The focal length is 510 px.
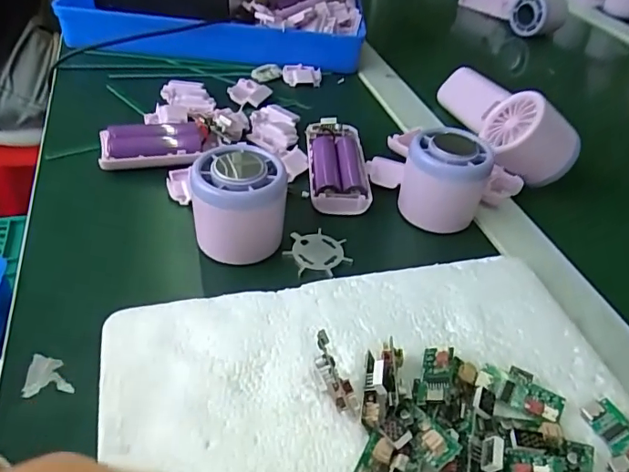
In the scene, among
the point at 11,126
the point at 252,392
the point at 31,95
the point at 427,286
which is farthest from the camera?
the point at 11,126

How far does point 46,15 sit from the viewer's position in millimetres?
831

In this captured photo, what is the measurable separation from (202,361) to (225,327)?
2.2cm

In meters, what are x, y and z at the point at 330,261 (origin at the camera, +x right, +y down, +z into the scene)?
(0.010, 0.016, 0.316)

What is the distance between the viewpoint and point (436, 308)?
0.283 meters

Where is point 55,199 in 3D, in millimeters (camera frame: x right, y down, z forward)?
(-175, -25, 343)

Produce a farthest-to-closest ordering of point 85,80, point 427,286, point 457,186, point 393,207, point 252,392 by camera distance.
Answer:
point 85,80 → point 393,207 → point 457,186 → point 427,286 → point 252,392

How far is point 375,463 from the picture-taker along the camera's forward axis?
0.209 metres

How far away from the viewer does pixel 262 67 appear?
0.500 meters

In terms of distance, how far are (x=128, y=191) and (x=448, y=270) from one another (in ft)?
0.752

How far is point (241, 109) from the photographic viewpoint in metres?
0.442

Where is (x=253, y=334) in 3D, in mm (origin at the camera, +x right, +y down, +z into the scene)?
(-31, 51, 261)

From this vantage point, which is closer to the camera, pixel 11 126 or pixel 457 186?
pixel 457 186

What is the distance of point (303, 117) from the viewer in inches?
17.13

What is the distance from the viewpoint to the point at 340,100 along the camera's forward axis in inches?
19.78

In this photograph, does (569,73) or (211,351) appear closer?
(211,351)

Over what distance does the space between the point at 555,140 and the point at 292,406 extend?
0.888 feet

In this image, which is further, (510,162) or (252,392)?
(510,162)

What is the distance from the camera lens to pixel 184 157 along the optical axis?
371 millimetres

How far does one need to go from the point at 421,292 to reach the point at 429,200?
0.076 m

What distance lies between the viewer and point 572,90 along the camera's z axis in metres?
0.957

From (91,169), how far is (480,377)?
11.78 inches

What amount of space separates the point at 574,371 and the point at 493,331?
43 millimetres
